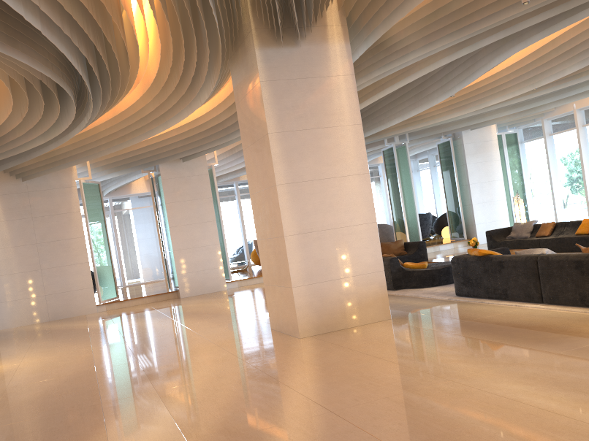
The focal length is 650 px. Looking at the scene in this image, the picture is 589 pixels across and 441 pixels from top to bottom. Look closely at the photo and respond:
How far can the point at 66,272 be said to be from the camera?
16272 millimetres

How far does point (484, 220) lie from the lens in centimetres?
1992

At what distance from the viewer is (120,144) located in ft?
44.4

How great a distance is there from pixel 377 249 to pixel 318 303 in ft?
3.42

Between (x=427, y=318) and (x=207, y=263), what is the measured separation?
10125 mm

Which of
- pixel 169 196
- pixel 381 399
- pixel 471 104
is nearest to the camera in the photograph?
pixel 381 399

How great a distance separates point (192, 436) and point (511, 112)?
15167 millimetres

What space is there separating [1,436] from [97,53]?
6.67m

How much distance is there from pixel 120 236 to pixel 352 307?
686 inches

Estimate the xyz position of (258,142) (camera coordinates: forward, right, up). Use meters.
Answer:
(8.24, -0.46, 0.99)

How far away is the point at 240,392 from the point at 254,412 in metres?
0.73

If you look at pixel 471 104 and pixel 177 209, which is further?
pixel 177 209

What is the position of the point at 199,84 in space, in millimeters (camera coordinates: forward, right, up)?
(9628, -1387, 1995)

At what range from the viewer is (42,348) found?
1076cm

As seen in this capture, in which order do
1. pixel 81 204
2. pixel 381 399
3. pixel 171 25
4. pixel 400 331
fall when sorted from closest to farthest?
pixel 381 399 < pixel 400 331 < pixel 171 25 < pixel 81 204

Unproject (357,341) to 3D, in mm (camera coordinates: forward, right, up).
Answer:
(7027, 691, -1323)

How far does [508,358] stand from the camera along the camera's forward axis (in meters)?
5.25

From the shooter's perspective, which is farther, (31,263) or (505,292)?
(31,263)

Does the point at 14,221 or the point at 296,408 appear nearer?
the point at 296,408

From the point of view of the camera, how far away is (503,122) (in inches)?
817

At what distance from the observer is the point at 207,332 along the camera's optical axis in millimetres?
9583

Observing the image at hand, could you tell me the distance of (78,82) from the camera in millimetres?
9903

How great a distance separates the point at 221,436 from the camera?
435cm
